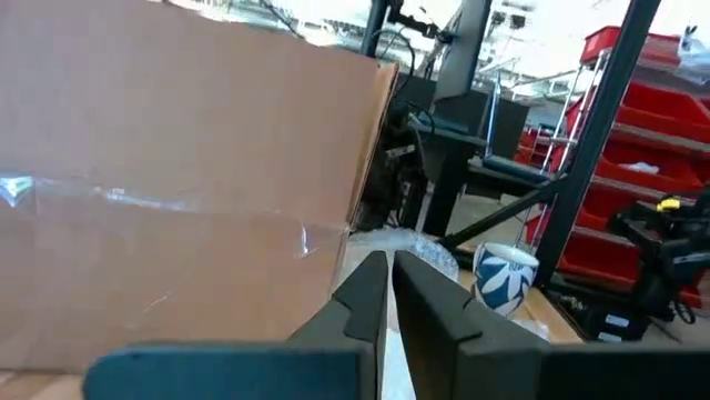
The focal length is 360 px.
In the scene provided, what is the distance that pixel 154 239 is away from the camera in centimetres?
27.5

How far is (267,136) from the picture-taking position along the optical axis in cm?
26.5

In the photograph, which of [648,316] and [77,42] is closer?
[77,42]

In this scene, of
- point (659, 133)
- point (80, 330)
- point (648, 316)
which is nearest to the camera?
point (80, 330)

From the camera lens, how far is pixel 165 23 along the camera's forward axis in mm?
237

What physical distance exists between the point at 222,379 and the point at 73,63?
285 millimetres

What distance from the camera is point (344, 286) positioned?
80 mm

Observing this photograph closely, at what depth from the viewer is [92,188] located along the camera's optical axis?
0.256 m

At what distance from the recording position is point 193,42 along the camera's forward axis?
9.54 inches

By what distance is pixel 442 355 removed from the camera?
0.212ft

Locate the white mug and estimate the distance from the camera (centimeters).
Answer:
(505, 279), 54.7 centimeters

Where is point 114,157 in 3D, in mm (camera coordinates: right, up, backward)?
(-172, 33, -252)

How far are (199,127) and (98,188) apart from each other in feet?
0.282

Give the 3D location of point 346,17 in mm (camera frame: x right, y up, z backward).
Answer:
(-117, 1911, -3662)

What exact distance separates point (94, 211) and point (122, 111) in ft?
0.255

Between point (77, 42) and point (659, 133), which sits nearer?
point (77, 42)

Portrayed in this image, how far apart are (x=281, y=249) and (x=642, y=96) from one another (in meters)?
2.912

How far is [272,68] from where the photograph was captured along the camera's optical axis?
10.02 inches
